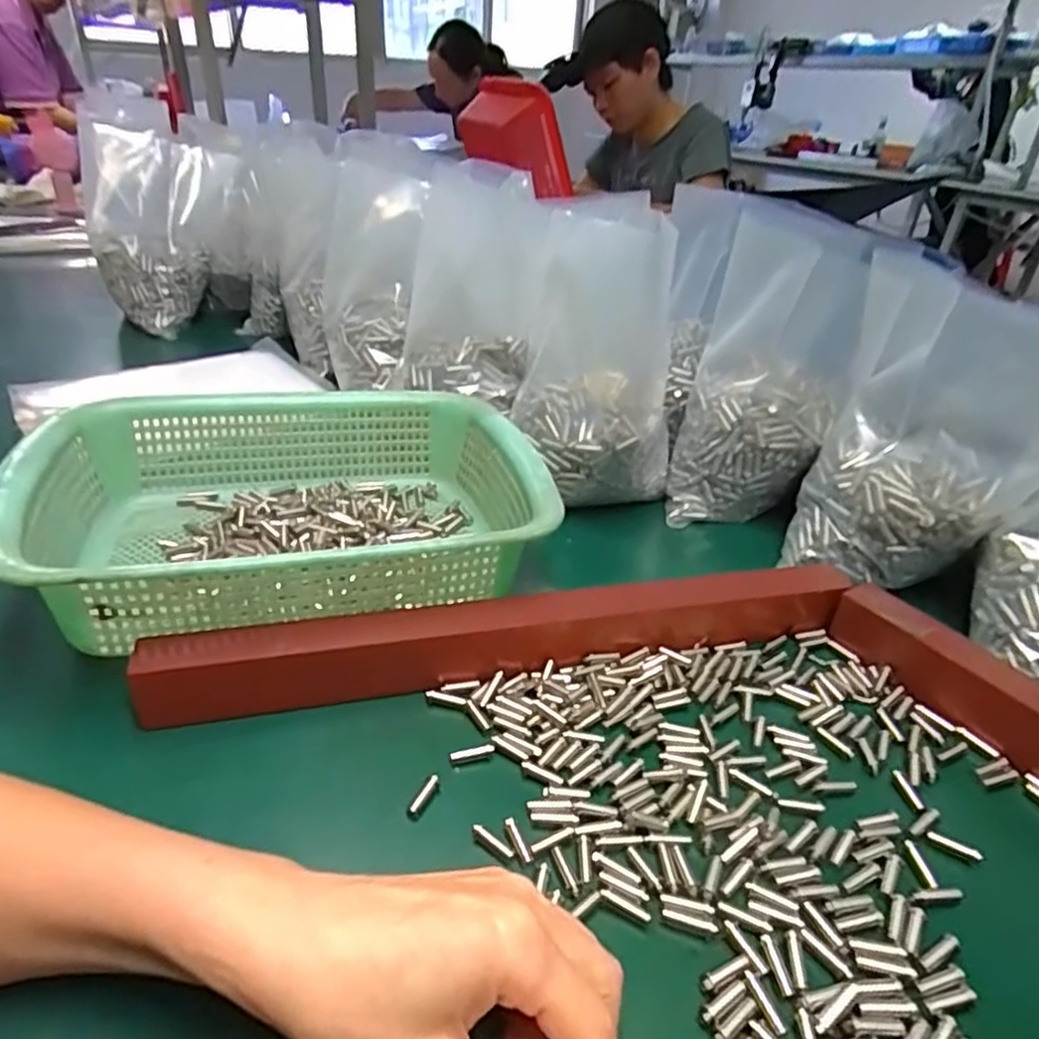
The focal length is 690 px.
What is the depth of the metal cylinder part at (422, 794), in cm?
30.9
